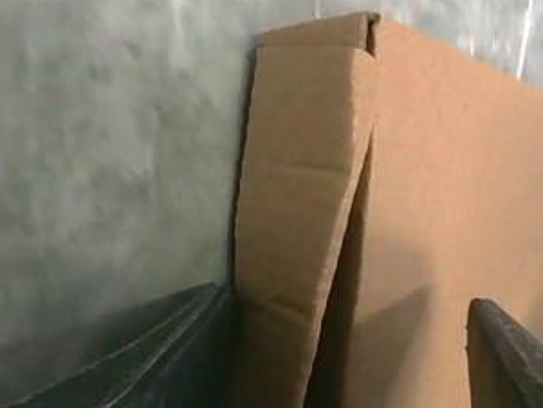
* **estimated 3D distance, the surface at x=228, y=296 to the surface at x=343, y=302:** 2.3 cm
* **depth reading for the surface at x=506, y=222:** 18.7 cm
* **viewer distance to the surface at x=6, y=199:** 12.0 cm
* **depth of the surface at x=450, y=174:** 16.1 cm
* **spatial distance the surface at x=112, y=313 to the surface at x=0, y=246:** 2.6 cm
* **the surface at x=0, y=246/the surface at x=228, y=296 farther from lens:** the surface at x=228, y=296
